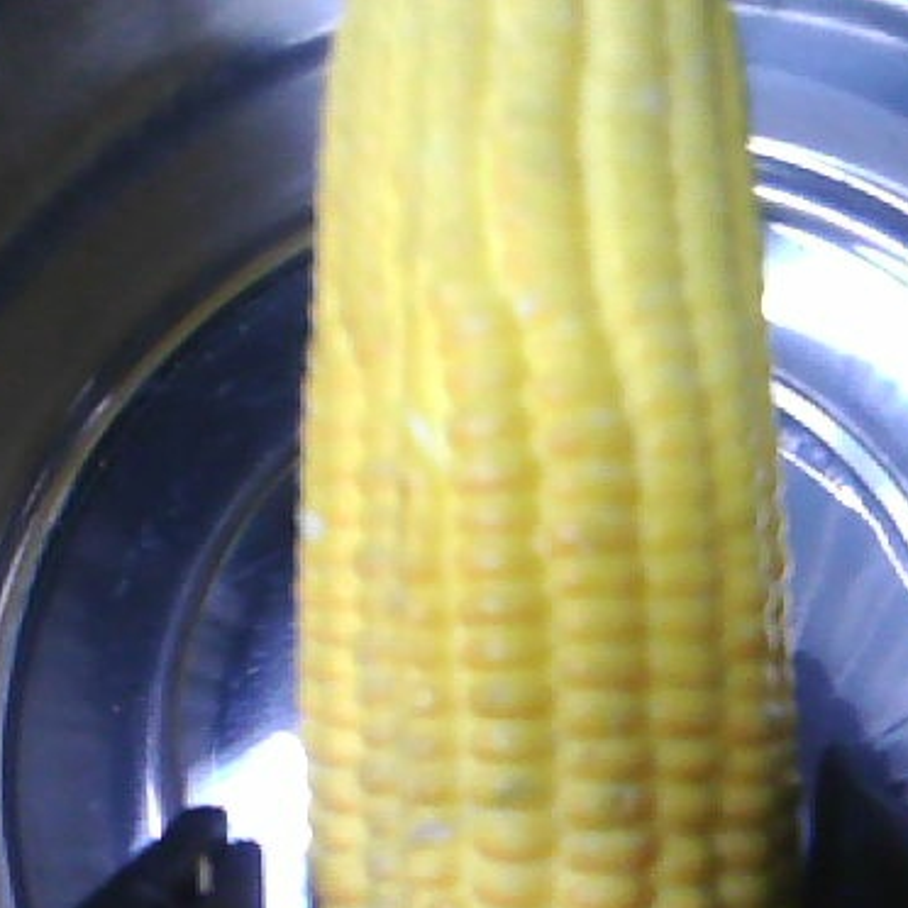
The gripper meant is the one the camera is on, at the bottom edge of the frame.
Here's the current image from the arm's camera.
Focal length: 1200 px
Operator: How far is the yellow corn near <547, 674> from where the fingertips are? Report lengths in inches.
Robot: 1.1
